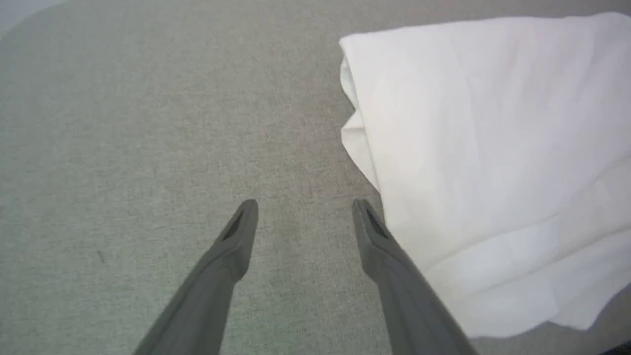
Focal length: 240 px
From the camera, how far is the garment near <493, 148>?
Around 15.7 cm.
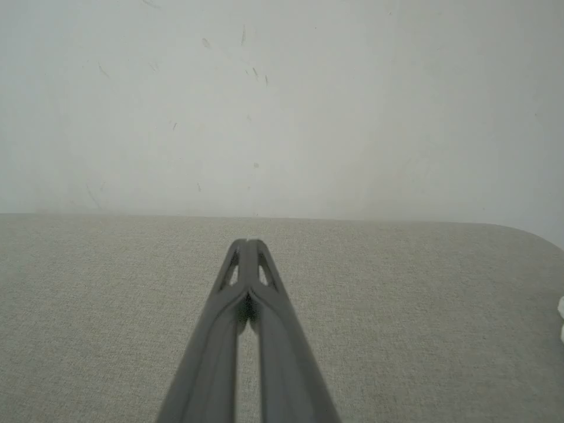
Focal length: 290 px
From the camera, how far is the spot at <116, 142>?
Around 54.4 cm.
